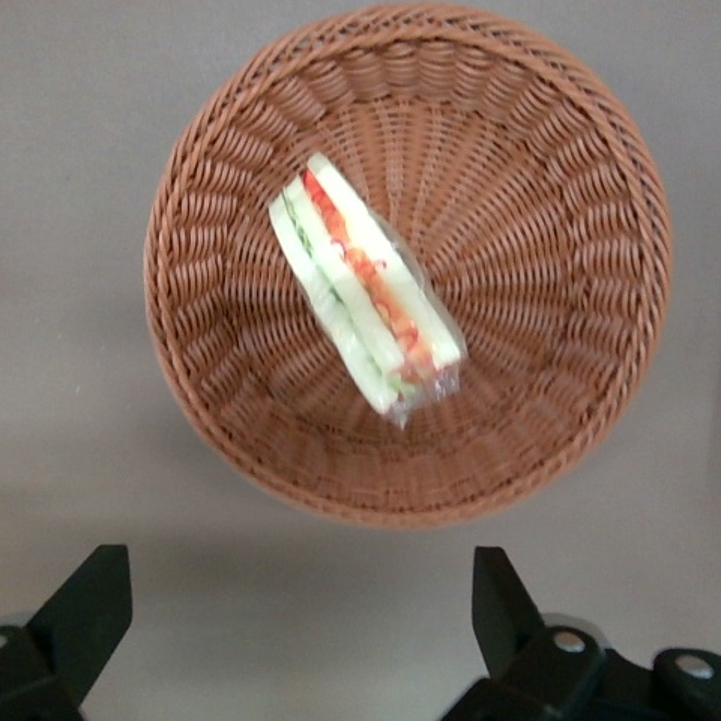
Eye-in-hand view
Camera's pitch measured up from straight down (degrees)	17
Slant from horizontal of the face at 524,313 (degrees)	0
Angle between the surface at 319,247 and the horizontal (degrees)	49
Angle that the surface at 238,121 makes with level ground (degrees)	64
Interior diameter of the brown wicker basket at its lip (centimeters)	27.2
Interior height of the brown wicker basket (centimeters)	4.4
